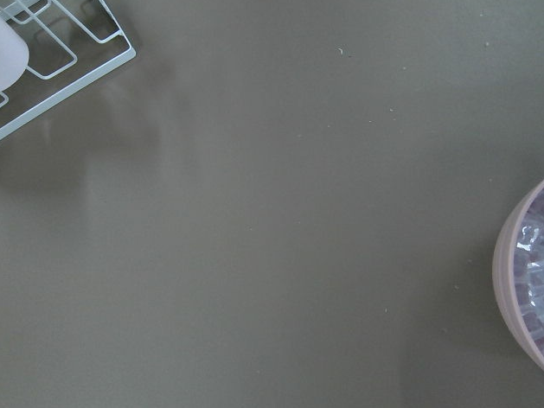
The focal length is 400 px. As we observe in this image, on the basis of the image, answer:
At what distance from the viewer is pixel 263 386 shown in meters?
0.38

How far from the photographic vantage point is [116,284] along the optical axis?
40.0 cm

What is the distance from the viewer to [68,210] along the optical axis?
0.42m

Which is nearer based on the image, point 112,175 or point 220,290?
point 220,290

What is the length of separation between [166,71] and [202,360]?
0.30 m

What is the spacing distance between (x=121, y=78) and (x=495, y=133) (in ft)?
1.30

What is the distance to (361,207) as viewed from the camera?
401 millimetres

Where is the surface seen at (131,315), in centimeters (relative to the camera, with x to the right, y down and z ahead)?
(-13.8, 10.9, 39.4)

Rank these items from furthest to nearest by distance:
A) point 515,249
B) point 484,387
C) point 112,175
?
point 112,175 > point 484,387 > point 515,249

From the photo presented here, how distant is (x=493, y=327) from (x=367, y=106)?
0.25 meters

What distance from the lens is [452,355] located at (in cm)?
37.2

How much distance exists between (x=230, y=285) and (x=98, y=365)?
0.486 feet

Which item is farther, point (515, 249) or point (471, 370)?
point (471, 370)

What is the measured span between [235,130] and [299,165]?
77 mm

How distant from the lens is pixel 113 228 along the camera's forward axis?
41.0 cm

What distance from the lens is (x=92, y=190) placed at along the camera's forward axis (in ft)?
1.37

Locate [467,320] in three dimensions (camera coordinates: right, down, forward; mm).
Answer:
(184, 109, 377)

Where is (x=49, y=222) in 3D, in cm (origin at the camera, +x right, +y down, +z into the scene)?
(-22.9, 1.9, 41.5)

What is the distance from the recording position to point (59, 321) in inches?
15.62

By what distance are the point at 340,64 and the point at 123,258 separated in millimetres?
302

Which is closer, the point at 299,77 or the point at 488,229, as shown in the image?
the point at 488,229

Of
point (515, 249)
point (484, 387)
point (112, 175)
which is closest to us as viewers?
point (515, 249)

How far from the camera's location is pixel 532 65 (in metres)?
0.42
